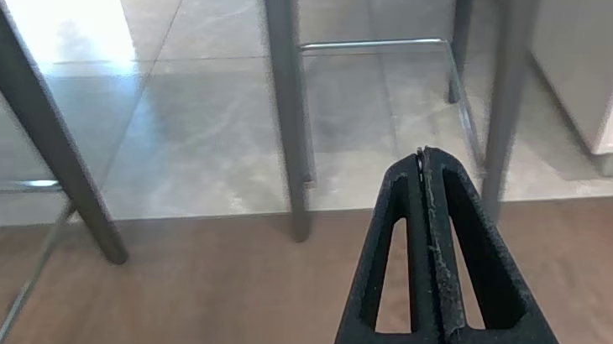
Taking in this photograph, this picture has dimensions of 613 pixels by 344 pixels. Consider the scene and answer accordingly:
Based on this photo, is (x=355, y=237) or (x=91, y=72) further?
(x=91, y=72)

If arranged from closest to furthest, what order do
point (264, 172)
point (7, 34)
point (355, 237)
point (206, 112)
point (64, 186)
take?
point (7, 34) → point (64, 186) → point (355, 237) → point (264, 172) → point (206, 112)

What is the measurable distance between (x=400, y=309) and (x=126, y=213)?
565mm

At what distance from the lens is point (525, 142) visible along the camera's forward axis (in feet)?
3.877

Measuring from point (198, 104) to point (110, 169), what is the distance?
0.912 feet

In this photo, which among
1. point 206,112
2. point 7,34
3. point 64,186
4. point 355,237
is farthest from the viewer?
point 206,112

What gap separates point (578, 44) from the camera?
1026 mm

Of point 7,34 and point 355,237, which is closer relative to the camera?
point 7,34

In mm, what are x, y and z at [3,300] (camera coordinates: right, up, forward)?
(-497, -215, 966)

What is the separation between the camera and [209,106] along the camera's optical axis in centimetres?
136.5

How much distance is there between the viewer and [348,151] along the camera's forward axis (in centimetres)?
119.9

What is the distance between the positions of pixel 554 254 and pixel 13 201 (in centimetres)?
104.9

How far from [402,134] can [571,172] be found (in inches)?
14.85

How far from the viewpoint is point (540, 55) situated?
1239mm

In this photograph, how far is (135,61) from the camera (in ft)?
5.088

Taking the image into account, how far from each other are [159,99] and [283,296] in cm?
69.8

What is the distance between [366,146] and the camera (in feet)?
3.952

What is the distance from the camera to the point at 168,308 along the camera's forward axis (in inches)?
36.30

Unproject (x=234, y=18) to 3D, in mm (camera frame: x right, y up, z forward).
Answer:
(-213, 470, 1725)

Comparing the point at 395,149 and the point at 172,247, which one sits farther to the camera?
the point at 395,149

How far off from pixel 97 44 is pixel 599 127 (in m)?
1.350

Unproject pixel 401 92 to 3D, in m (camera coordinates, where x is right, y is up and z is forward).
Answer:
(0.243, 0.201, 1.362)

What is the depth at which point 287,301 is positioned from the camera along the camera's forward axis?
0.911m
